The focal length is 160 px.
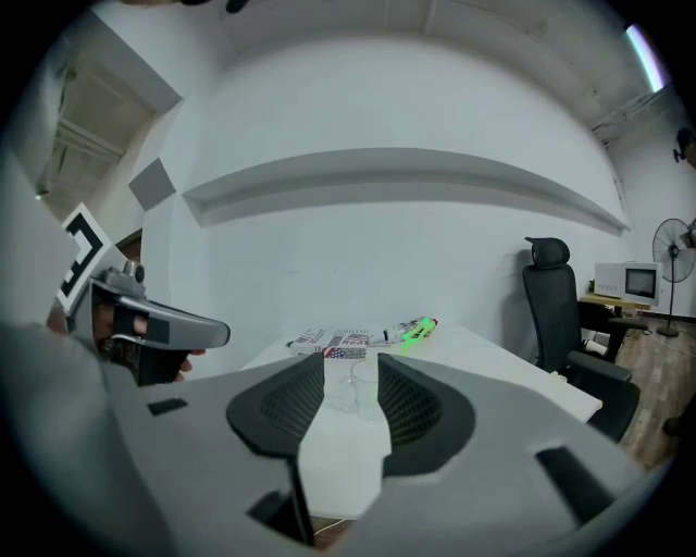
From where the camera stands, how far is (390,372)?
3.75 inches

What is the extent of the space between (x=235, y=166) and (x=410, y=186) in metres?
0.819

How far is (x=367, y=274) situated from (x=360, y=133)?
0.596 metres

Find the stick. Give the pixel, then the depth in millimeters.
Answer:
(415, 327), 575 millimeters

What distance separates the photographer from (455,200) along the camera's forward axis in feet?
2.254

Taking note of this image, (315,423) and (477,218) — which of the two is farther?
(477,218)

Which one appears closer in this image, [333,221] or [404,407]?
[404,407]

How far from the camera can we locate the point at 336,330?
2.173 feet

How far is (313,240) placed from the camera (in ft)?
2.351

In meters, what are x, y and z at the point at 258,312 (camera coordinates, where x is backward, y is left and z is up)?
(-0.720, 0.437, -0.181)

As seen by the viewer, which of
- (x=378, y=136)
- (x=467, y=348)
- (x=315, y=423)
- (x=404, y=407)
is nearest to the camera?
(x=404, y=407)

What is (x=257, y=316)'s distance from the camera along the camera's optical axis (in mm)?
720

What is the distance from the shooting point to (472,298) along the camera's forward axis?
664 mm

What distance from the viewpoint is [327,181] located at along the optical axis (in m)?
0.725

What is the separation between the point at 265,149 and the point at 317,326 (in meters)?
0.816

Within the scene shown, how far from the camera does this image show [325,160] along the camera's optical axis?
611 mm

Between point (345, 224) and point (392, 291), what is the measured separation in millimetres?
356

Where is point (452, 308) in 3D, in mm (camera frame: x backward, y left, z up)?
(-668, -473, -152)

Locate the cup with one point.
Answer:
[353,391]
